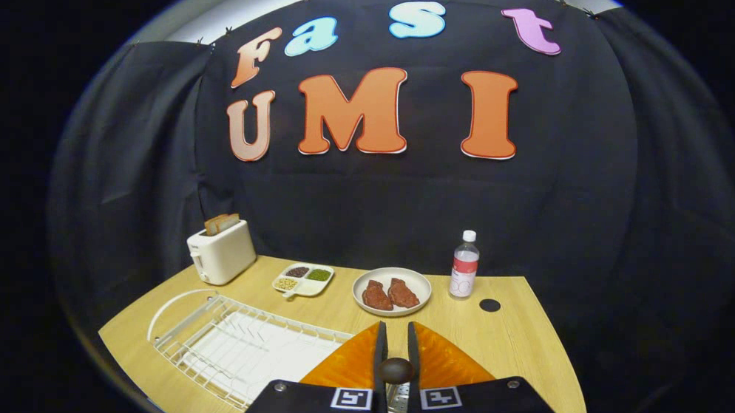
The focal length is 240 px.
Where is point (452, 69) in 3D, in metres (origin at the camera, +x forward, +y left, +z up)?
(0.541, -0.217, 0.447)

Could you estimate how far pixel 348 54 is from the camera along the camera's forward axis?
61.7 centimetres

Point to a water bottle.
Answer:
[464, 266]

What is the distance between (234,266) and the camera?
0.64 m

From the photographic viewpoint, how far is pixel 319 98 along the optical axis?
672 millimetres

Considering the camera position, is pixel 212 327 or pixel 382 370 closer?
pixel 382 370

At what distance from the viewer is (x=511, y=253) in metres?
0.61

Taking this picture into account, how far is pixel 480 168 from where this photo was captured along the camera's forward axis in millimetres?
588

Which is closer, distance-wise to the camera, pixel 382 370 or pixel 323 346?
pixel 382 370

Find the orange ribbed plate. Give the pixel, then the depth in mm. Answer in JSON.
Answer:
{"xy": [351, 365], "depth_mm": 83}

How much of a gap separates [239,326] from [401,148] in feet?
2.11

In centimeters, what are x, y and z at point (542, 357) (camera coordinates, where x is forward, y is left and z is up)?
(26.6, -31.2, -31.4)

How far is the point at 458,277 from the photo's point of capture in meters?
0.50

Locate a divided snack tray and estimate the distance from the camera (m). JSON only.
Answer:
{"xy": [304, 279], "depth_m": 0.625}

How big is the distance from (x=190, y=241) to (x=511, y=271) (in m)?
0.96

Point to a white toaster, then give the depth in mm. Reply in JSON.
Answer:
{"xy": [221, 249], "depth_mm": 590}

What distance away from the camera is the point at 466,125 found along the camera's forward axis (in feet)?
1.87

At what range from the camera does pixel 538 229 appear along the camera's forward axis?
57.2 centimetres

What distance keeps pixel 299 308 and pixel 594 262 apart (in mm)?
911

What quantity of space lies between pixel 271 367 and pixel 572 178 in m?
0.89

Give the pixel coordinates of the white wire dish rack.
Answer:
[240, 345]
